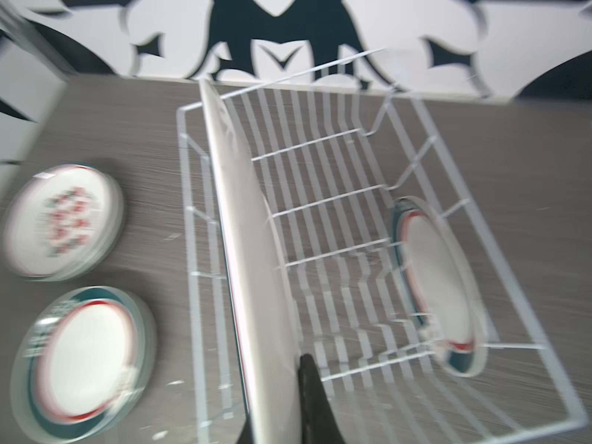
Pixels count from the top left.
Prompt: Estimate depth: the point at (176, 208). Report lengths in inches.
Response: 18.3

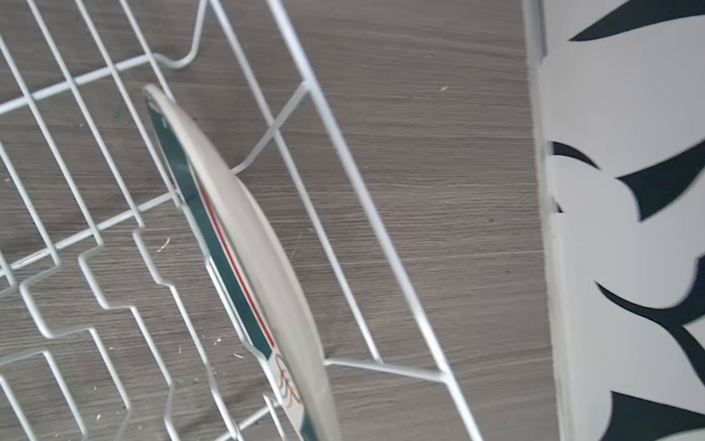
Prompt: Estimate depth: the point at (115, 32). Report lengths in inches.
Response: 9.9

